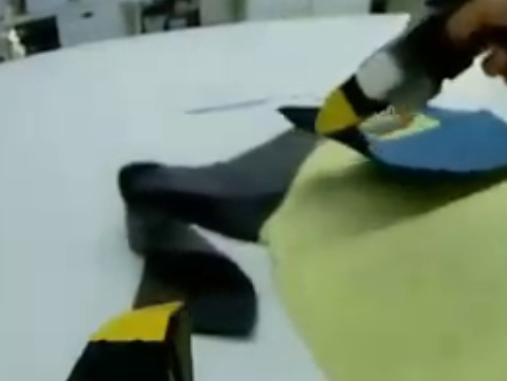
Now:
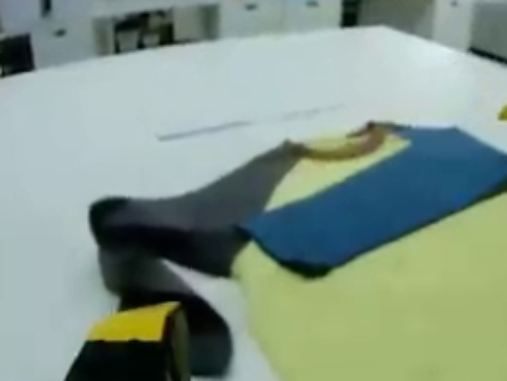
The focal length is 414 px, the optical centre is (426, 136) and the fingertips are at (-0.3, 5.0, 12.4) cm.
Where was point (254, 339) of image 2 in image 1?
[280, 303]
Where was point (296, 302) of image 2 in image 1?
[323, 269]
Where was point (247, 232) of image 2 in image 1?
[276, 200]
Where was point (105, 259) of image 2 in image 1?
[133, 221]
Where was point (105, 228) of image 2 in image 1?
[134, 190]
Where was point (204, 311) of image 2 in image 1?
[232, 274]
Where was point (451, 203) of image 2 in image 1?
[478, 180]
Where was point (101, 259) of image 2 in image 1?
[129, 221]
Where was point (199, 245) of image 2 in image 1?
[227, 211]
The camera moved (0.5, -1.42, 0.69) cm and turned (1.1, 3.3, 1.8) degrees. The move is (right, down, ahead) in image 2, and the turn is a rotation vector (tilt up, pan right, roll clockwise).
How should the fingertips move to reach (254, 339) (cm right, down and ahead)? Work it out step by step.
In image 1: (280, 303)
Lens distortion: too large to triangulate
Depth ≈ 22.4 cm
Right of the camera ≈ -10.9 cm
Down from the camera ≈ 12.9 cm
From the fingertips = (right, down, depth) − fingertips = (-10.9, 12.9, 22.4) − (-0.3, 5.0, 12.4) = (-10.6, 7.9, 10.0) cm
If I closed now, would that point be between the fingertips? no
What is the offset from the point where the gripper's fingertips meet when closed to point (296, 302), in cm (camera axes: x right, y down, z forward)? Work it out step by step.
In image 1: (323, 269)
Lens distortion: too large to triangulate
Depth ≈ 25.7 cm
Right of the camera ≈ -8.9 cm
Down from the camera ≈ 11.4 cm
From the fingertips = (right, down, depth) − fingertips = (-8.9, 11.4, 25.7) − (-0.3, 5.0, 12.4) = (-8.6, 6.4, 13.3) cm
If I closed now, would that point be between the fingertips? no
